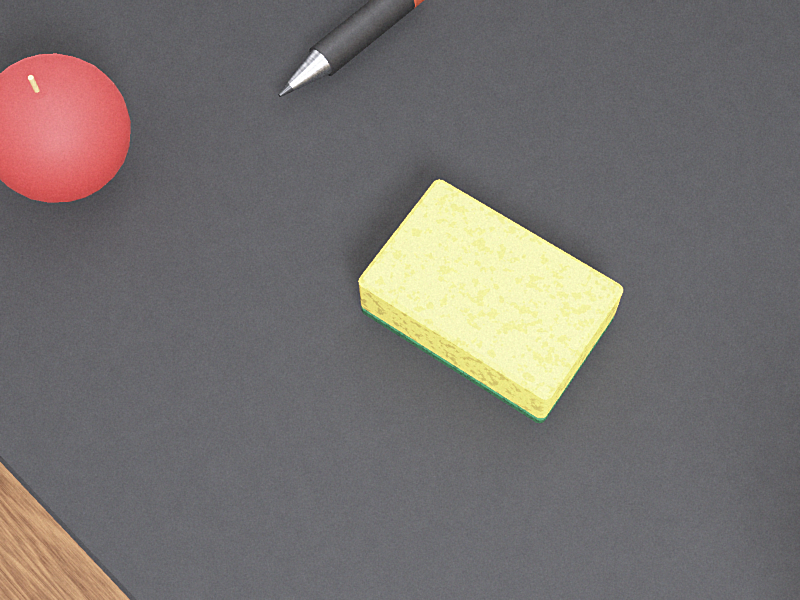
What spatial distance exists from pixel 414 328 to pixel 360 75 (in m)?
0.15

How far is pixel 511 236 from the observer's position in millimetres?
584

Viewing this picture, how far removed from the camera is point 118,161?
60.9 centimetres

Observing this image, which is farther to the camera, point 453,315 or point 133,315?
point 133,315

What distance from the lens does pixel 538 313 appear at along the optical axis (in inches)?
22.37

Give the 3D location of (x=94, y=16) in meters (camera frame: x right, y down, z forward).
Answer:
(-0.162, -0.150, 0.680)

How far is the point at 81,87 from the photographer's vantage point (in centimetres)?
58.9

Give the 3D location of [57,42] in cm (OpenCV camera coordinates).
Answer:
(-17.9, -13.5, 67.3)

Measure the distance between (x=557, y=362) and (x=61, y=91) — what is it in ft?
0.84

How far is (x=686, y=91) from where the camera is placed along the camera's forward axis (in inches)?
25.81

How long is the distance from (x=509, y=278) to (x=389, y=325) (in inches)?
2.45

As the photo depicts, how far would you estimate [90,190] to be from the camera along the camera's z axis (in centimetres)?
60.9

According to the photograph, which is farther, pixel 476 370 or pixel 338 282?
pixel 338 282

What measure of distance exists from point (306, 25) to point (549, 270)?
0.20 m

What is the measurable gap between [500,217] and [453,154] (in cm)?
6.7

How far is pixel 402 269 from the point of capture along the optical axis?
578mm

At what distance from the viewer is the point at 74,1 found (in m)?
0.68

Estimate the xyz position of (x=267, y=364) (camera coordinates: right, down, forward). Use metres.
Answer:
(-0.061, 0.030, 0.596)

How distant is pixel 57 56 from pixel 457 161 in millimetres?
198

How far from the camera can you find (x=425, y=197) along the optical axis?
1.946 ft
